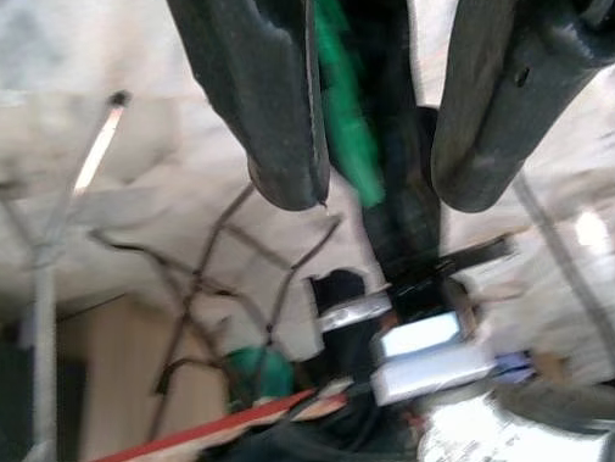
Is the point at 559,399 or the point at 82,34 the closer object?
the point at 559,399

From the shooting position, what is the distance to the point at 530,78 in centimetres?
6.3

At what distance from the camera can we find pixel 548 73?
63 millimetres

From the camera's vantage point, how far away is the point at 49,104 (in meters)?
1.018

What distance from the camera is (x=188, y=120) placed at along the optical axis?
1101 mm

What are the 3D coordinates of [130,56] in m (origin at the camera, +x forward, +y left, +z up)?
(0.955, 0.343, 0.340)

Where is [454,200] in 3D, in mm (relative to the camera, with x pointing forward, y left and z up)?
(103, -32, 7)

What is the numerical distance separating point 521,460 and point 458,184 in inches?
9.17

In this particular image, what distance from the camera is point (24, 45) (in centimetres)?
91.7

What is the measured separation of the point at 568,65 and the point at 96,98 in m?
1.095

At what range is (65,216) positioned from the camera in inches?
40.56

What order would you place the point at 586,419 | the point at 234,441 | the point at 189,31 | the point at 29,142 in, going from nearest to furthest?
1. the point at 189,31
2. the point at 586,419
3. the point at 234,441
4. the point at 29,142

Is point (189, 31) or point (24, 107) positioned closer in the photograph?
point (189, 31)

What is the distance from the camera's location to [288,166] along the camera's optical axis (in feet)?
0.262

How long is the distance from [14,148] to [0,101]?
0.129 meters

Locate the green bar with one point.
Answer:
(346, 117)

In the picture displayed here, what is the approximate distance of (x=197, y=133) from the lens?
114.2 cm
